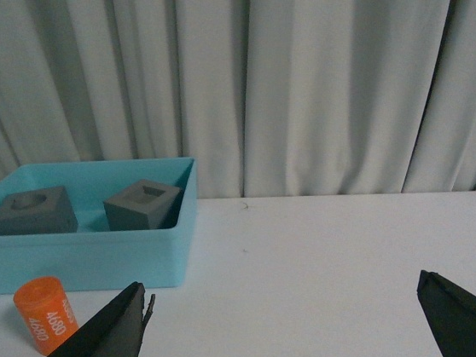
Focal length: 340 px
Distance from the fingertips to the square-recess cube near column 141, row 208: 43 cm.
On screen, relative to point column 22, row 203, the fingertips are lower.
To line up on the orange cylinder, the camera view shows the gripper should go down.
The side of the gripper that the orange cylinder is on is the left.
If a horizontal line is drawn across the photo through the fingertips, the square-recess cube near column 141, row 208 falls above it.
